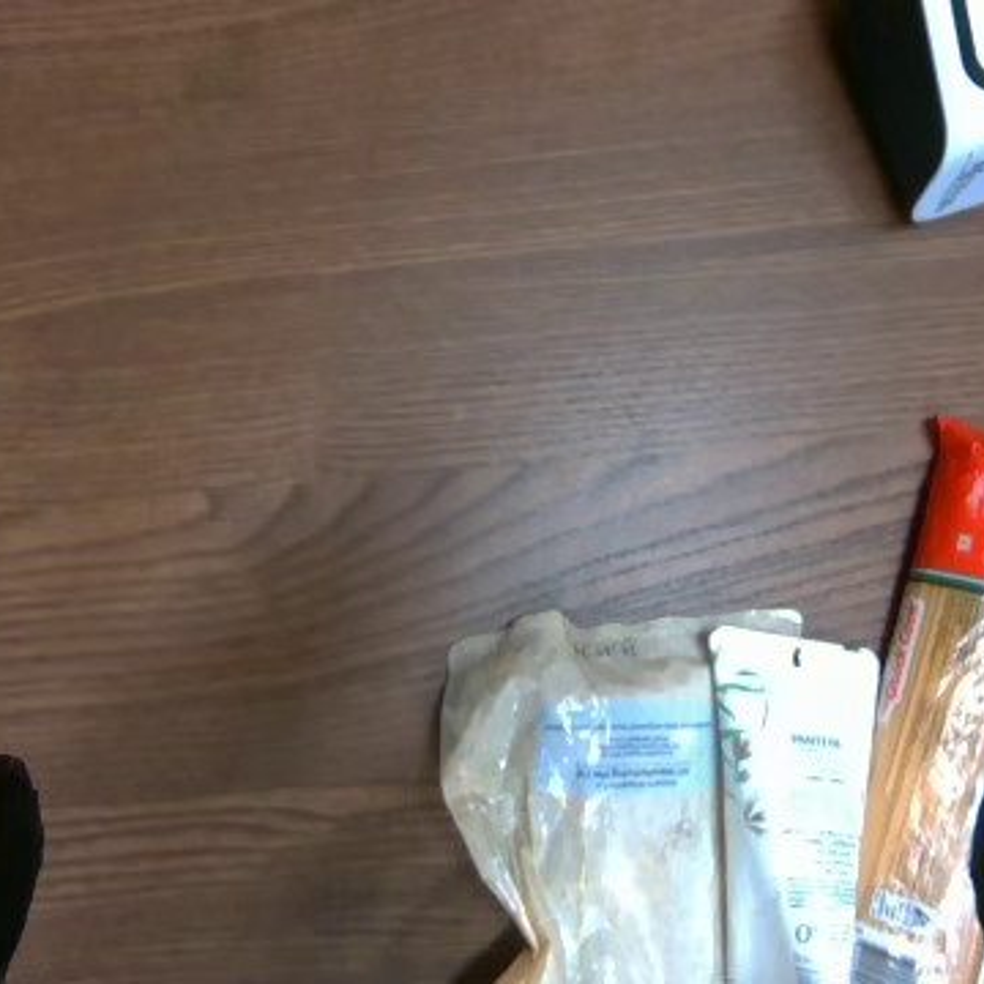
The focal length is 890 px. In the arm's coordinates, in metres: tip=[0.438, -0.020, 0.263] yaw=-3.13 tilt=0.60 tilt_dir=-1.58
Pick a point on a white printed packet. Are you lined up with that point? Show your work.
White printed packet: pixel (796, 684)
Where the gripper would land if it went straight down: (478, 675)
Error right in the picture ~ 0.121 m
Error up in the picture ~ -0.001 m
Picture right, in the arm's axes = (cos(yaw), sin(yaw)) = (cos(-3.13), sin(-3.13)) = (-1.000, -0.012)
Picture up, in the arm's axes = (-sin(yaw), cos(yaw)) = (0.012, -1.000)
Move = error right * picture right + error up * picture up = 0.121 * (-1.000, -0.012) + (-0.001) * (0.012, -1.000) = (-0.121, 0.000) m
Target = tip + move = (0.438, -0.020) + (-0.121, 0.000) = (0.317, -0.020) m
Length of the move = sqrt((-0.121)**2 + 0.000**2) = 0.121 m
Lined up (within 0.02 m)? 0.121 >= 0.02, so no
